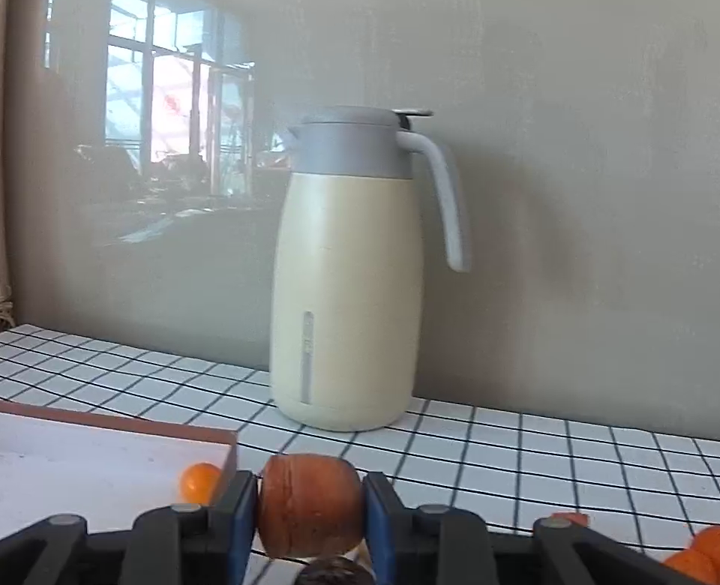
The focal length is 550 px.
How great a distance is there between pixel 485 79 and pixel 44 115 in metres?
0.59

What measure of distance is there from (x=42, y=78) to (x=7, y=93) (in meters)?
0.08

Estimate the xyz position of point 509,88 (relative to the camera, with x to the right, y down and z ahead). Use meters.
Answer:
(0.151, -0.206, 0.524)

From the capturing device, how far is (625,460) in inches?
17.69

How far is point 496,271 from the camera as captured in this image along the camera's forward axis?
1.836 feet

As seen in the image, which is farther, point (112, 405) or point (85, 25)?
point (85, 25)

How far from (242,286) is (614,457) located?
1.443ft

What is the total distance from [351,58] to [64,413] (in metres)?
0.44

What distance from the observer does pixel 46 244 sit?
2.366ft

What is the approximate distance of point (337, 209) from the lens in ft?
1.48

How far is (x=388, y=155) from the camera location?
45.1 cm

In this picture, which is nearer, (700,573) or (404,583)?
(404,583)

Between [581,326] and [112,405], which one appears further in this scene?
[581,326]

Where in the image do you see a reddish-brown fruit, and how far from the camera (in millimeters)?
(310,516), 120 millimeters

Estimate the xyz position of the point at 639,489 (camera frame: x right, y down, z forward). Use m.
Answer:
(0.235, 0.155, 0.402)

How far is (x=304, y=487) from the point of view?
0.410ft

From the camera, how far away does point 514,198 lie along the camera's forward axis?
0.54m

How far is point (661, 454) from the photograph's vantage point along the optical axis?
463 mm
